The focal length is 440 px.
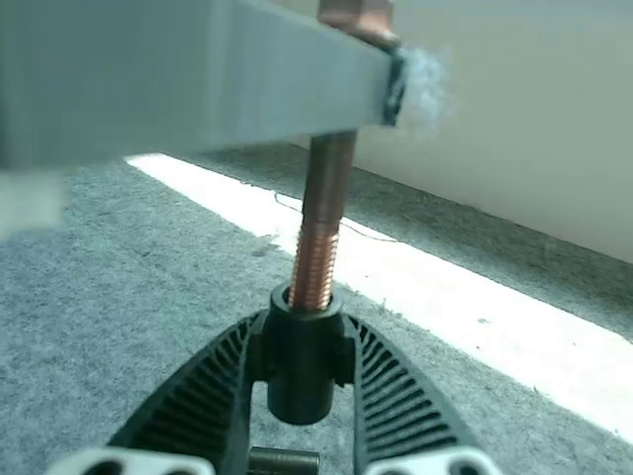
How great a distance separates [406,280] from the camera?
0.37 m

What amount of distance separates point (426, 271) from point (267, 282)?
0.448ft

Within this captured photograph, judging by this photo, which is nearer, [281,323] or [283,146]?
[281,323]

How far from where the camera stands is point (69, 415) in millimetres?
242

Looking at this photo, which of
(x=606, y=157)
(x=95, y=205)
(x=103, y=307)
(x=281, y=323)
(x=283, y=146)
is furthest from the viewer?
(x=283, y=146)

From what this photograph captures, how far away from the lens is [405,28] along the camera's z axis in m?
0.47

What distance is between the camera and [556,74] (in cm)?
39.9

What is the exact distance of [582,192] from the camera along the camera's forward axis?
16.65 inches

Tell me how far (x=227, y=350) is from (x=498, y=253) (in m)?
0.36

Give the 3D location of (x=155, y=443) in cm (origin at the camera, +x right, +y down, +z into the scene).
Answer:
(-3.0, 3.6, 7.9)

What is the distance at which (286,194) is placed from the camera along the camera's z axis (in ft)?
1.61

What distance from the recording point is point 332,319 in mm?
116

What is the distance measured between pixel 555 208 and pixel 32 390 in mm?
452

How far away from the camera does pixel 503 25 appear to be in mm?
410

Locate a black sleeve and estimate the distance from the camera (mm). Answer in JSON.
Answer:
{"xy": [299, 380], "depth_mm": 118}

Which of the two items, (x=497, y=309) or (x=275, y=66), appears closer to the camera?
(x=275, y=66)

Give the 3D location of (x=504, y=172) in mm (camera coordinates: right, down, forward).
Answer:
(183, -68, 461)

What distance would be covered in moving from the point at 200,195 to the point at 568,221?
0.37 m
